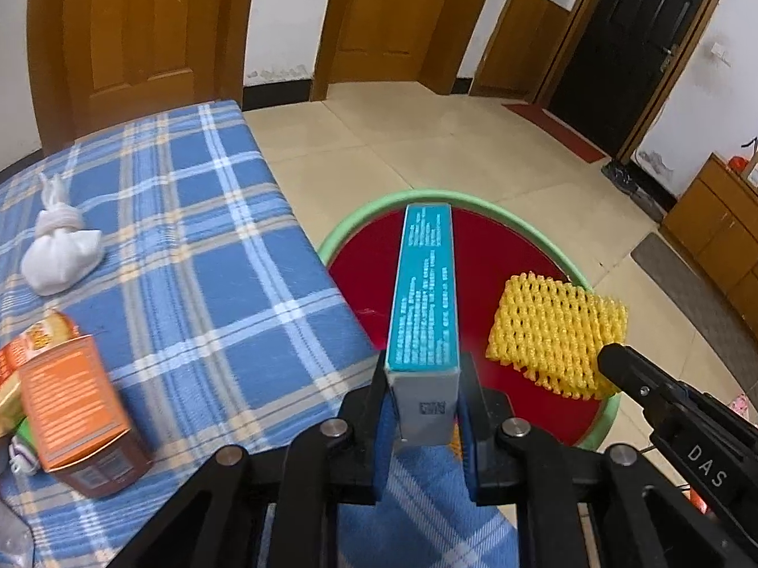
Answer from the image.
Prompt: Find the distance between the teal-and-white medicine box at (x=424, y=293) and the camera.
Response: 4.2 in

Prompt: Any idea how wide the teal-and-white medicine box at (x=424, y=293) is?
Response: 0.7 in

Prompt: Give me the depth of the blue plaid table at (x=208, y=258).
Response: 7.0 in

